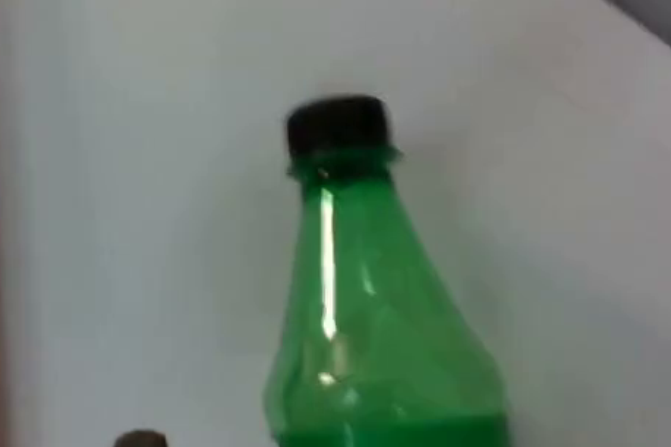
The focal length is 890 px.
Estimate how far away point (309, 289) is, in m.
0.23
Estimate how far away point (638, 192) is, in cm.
27.2
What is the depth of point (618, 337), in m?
0.26
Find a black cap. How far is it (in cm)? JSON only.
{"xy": [334, 123], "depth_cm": 23.7}
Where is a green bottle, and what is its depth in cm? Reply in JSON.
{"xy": [386, 402], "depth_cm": 20.7}
